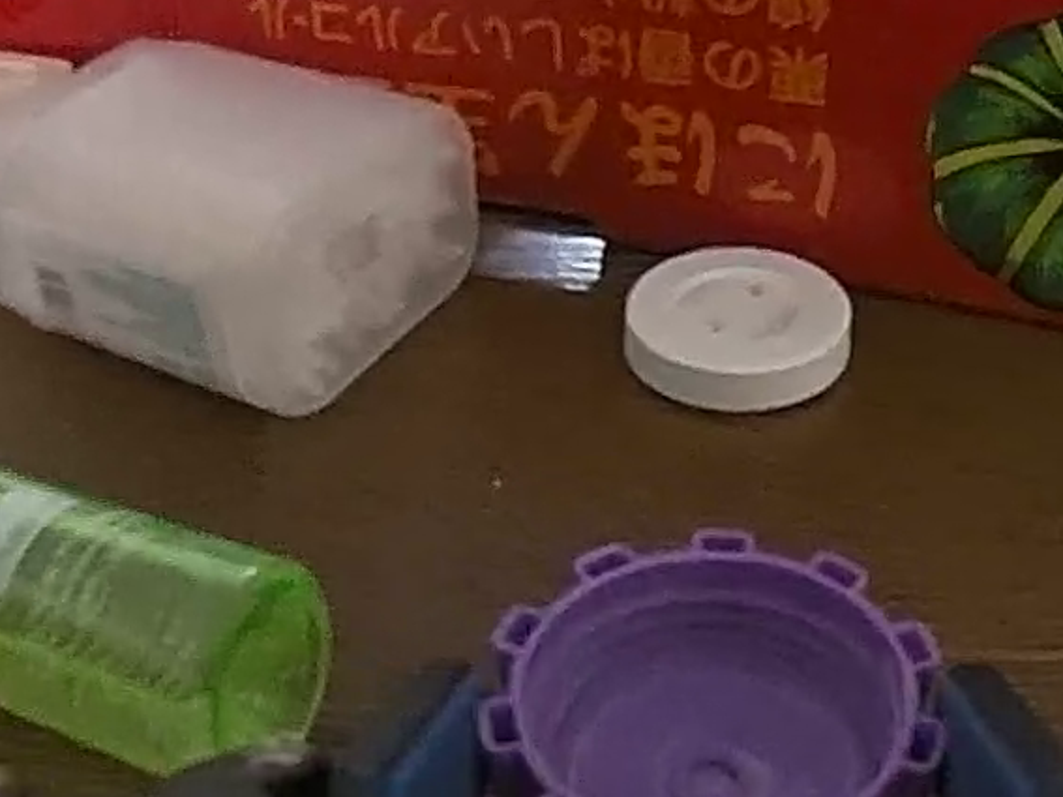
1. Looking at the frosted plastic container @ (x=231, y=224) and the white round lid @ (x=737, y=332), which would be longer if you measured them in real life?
frosted plastic container
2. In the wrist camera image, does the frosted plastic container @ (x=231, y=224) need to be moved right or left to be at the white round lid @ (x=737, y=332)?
right
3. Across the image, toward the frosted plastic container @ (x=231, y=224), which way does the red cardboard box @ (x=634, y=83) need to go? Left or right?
left
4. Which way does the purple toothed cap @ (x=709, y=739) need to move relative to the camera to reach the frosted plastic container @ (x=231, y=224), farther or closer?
farther
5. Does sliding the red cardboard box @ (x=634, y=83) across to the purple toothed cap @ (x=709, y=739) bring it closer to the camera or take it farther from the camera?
closer
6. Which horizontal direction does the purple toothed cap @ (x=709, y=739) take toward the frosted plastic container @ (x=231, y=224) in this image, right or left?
left
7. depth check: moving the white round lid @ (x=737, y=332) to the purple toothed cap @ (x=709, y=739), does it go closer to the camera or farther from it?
closer
